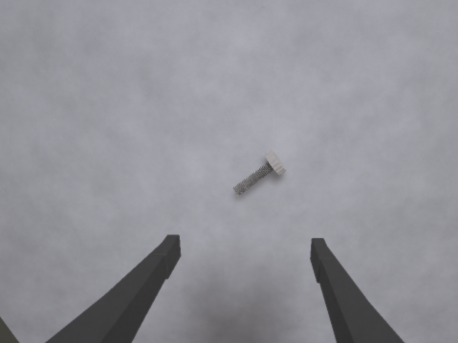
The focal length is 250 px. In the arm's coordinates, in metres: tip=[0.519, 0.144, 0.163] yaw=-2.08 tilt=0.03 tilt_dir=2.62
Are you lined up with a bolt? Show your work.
Bolt: pixel (261, 172)
Going straight down, the gripper lands at: (254, 178)
Error right in the picture ≈ 0.007 m
Error up in the picture ≈ 0.005 m
Picture right, in the arm's axes = (cos(yaw), sin(yaw)) = (cos(-2.08), sin(-2.08)) = (-0.487, -0.873)
Picture up, in the arm's axes = (-sin(yaw), cos(yaw)) = (0.873, -0.487)
Move = error right · picture right + error up · picture up = 0.007 · (-0.487, -0.873) + 0.005 · (0.873, -0.487) = (0.001, -0.009) m
New position = tip + move = (0.519, 0.144) + (0.001, -0.009) = (0.520, 0.135) m
Length of the move = √(0.001² + (-0.009)²) = 0.009 m
Lined up (within 0.02 m)? 0.009 < 0.02, so yes
